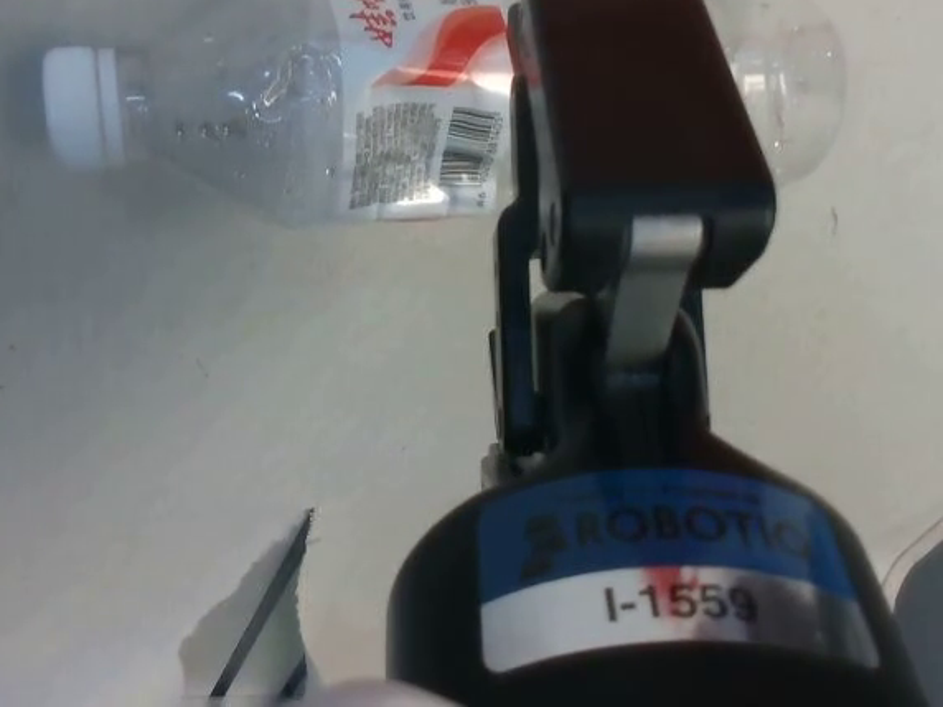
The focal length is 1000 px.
If you cut the picture in two and binned the half without the bottle at column 325, row 98, which half, right or left, did you bin?
1) left
2) right
Answer: 2) right
If a tool sweeps the bottle at column 325, row 98 leftward in the camera image, does the bottle at column 325, row 98 get closer to the white cap at column 79, row 76?
1) yes
2) no
Answer: 1) yes
If you stood in front of the camera looking at it, would the white cap at column 79, row 76 be on your left?
1) no
2) yes
Answer: 1) no
